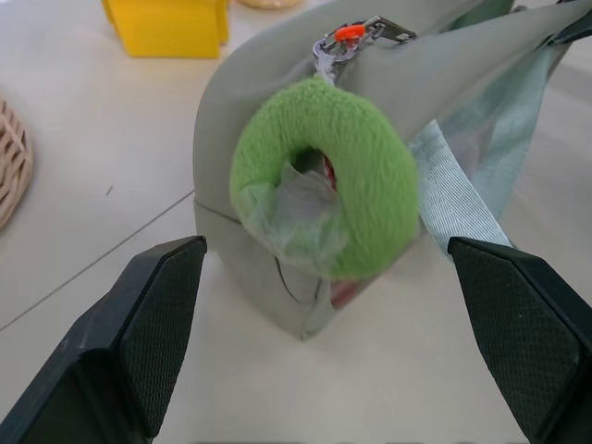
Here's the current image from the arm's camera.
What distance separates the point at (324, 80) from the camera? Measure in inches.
4.3 inches
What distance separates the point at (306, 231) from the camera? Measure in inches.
4.2 inches
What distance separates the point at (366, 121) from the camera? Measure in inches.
3.7 inches
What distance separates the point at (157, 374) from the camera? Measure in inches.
2.7 inches
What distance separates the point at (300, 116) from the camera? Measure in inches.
4.1 inches
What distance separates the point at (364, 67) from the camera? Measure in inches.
4.7 inches
